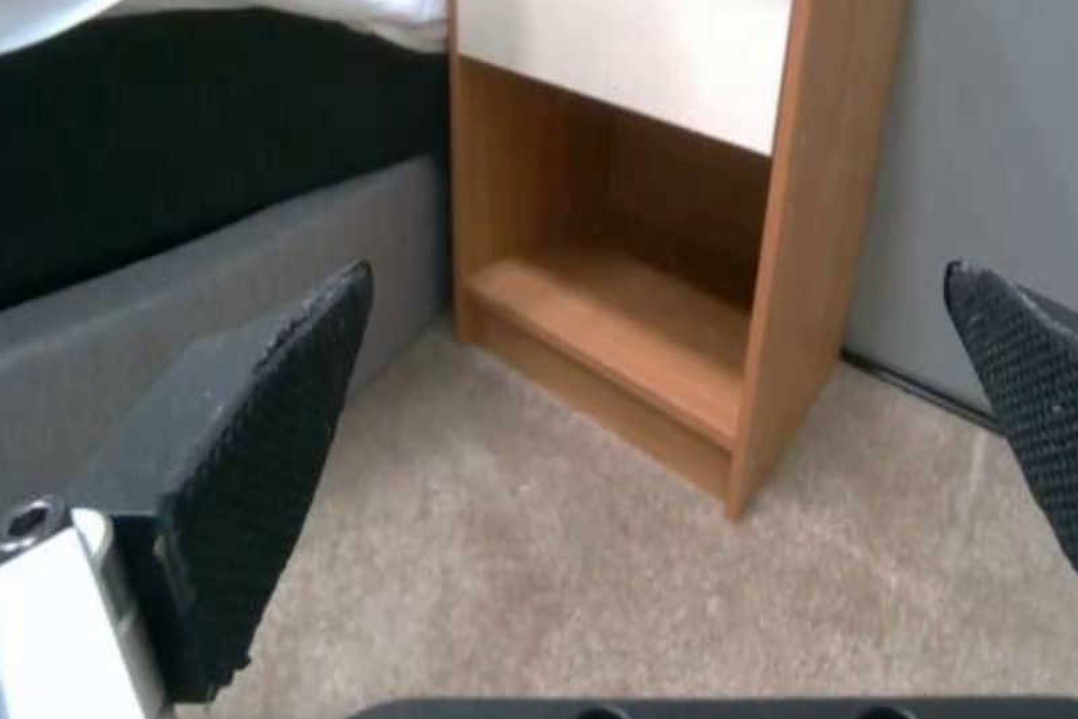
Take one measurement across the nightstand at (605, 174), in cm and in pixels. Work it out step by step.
Actual span ≈ 46.9 cm
Endpoints: (452, 160), (868, 199)
Apparent span = sqrt((868 - 452)^2 + (199 - 160)^2) = 418 px
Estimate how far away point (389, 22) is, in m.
0.632
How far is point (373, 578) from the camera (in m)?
0.559
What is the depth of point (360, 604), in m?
0.540
